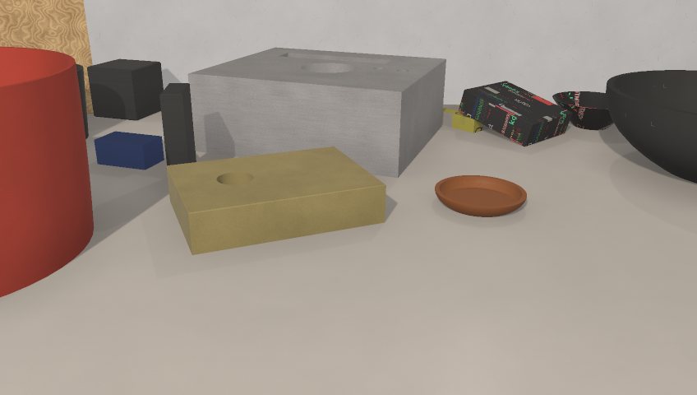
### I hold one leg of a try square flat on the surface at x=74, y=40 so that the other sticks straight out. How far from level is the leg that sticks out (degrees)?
Roughly 0°.

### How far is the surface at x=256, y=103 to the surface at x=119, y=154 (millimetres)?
Roughly 119mm.

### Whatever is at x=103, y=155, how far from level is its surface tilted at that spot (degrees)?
Roughly 90°.

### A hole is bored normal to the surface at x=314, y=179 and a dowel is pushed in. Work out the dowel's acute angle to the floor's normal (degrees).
Roughly 0°.

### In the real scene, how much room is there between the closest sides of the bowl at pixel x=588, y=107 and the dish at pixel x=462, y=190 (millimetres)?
Roughly 195mm.

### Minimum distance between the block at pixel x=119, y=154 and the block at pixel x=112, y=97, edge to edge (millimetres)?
Roughly 113mm.

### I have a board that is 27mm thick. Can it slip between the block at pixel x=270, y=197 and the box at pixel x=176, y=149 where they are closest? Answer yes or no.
No.

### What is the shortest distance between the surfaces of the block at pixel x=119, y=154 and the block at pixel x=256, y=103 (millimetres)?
Roughly 32mm.

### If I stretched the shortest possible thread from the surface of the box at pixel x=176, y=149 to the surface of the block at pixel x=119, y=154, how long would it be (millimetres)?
Roughly 29mm.

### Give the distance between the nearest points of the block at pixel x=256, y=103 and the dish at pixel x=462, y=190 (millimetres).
Roughly 43mm.

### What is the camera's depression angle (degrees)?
Roughly 22°.

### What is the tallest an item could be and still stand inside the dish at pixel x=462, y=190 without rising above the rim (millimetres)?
Roughly 7mm.

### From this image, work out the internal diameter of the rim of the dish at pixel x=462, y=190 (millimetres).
Roughly 58mm.

